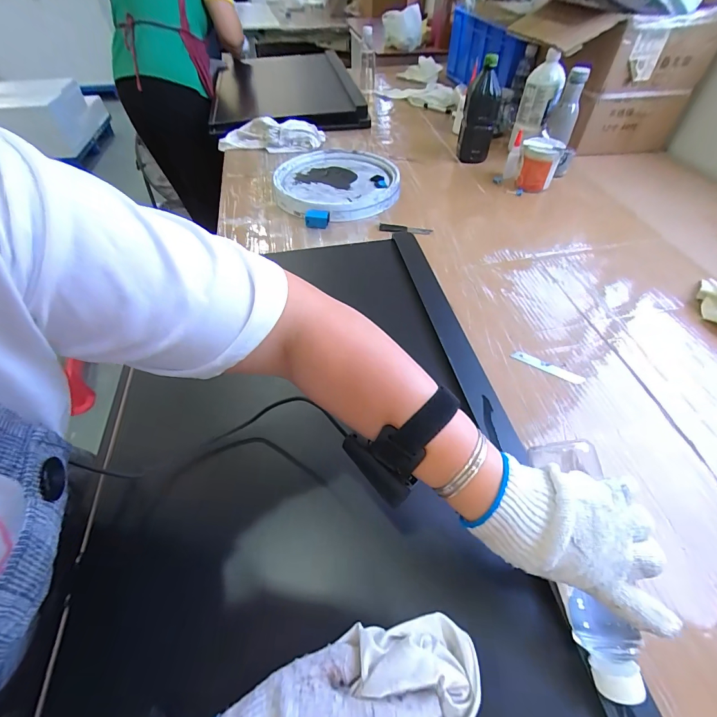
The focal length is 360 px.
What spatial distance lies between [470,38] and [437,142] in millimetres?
532

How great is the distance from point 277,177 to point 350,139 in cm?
37.2

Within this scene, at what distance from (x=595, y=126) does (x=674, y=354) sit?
2.479 ft

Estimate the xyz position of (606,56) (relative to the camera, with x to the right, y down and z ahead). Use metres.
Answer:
(0.559, -0.679, 0.807)

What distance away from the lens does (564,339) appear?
0.56 metres

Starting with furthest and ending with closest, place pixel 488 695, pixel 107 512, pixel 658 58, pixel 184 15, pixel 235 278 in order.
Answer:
pixel 184 15 → pixel 658 58 → pixel 107 512 → pixel 488 695 → pixel 235 278

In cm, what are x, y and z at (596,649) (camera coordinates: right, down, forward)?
(18.6, 22.7, 28.0)

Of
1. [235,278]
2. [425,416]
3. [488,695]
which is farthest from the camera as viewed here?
[488,695]

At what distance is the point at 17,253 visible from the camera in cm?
14.9

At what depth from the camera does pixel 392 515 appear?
39.3 cm

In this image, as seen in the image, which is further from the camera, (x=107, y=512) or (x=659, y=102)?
(x=659, y=102)

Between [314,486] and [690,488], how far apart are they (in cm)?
43.2

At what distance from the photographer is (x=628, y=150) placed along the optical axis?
100.5 centimetres

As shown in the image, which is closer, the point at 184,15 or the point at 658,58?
the point at 658,58

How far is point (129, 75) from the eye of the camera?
124.3 cm

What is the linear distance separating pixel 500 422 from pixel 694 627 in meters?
0.25

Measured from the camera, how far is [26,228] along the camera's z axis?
15.0 centimetres

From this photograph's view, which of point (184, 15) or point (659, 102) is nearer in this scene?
point (659, 102)

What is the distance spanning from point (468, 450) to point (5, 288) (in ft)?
0.88

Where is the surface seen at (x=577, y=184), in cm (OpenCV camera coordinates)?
(54.4, -43.4, 89.3)

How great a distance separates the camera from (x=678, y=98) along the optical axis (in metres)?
0.90

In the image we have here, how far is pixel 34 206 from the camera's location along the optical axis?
151mm

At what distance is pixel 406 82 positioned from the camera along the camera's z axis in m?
1.41
